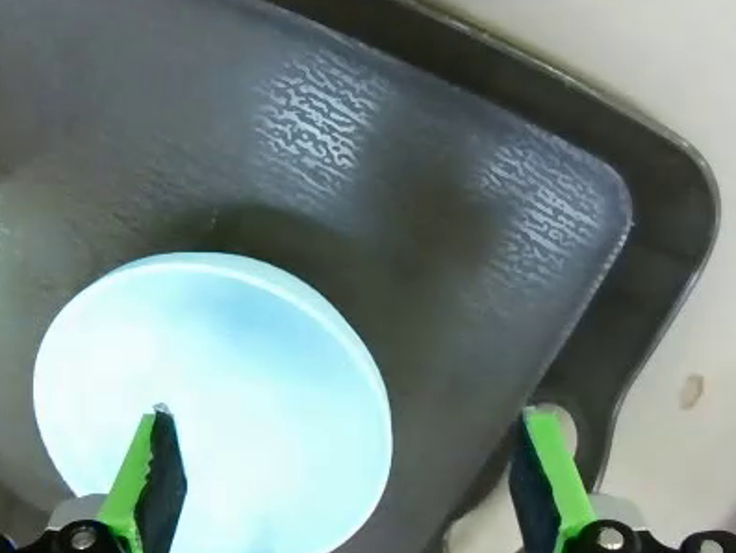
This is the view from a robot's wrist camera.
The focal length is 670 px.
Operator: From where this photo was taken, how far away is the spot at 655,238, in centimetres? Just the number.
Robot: 21.1
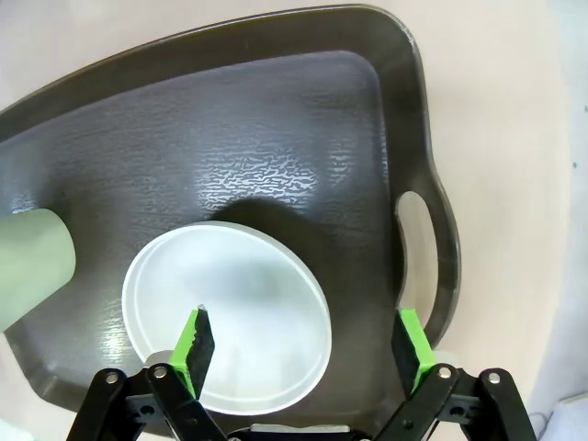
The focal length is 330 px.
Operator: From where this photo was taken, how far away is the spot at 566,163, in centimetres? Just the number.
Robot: 17.2
